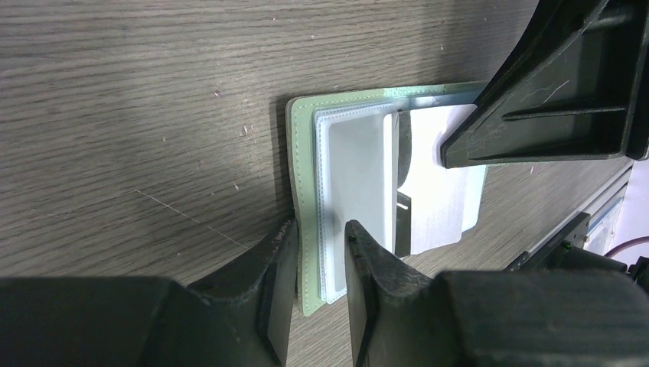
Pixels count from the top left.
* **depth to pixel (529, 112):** 0.160 m.
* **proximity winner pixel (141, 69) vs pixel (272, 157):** Pixel (141, 69).
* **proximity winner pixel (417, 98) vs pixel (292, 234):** Pixel (292, 234).
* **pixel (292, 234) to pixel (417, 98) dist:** 0.097 m.
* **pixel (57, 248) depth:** 0.100 m.
